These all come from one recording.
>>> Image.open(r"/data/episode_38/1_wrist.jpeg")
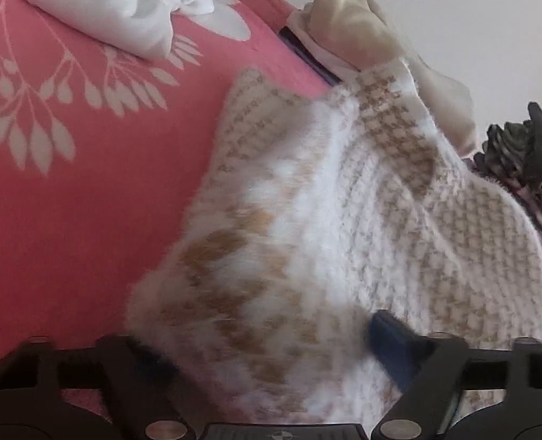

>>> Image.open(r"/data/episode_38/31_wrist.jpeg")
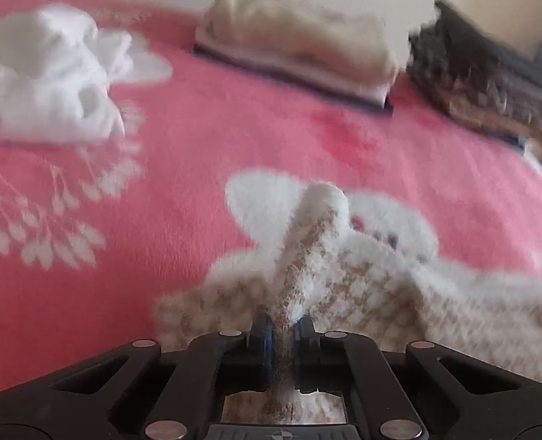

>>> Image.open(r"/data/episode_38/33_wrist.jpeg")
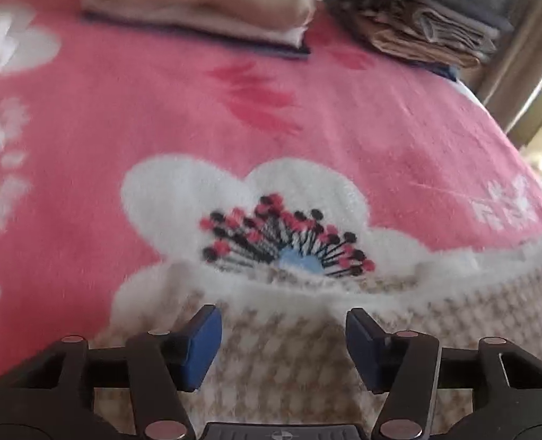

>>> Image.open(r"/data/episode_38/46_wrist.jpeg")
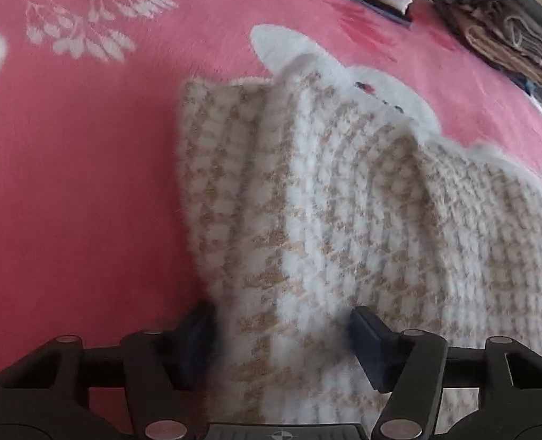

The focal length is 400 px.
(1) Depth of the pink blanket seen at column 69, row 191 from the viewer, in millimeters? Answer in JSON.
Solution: {"estimate_mm": 150}
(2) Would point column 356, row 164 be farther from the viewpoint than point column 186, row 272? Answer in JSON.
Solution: {"estimate": true}
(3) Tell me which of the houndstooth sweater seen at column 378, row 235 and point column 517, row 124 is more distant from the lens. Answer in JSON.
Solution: {"estimate": "point column 517, row 124"}
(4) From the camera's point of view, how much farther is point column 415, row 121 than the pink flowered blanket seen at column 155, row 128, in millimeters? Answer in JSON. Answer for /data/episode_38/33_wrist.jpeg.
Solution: {"estimate_mm": 152}
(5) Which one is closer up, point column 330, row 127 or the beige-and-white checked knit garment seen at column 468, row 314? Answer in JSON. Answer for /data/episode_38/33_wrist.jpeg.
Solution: {"estimate": "beige-and-white checked knit garment seen at column 468, row 314"}
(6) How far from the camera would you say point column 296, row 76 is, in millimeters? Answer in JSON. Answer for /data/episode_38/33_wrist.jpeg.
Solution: {"estimate_mm": 433}
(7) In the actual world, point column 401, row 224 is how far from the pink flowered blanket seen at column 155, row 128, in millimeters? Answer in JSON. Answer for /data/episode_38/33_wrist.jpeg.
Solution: {"estimate_mm": 213}
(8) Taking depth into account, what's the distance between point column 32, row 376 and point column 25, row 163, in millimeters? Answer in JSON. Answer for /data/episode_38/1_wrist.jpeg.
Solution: {"estimate_mm": 96}
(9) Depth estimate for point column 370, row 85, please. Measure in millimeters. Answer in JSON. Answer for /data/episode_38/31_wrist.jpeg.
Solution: {"estimate_mm": 488}
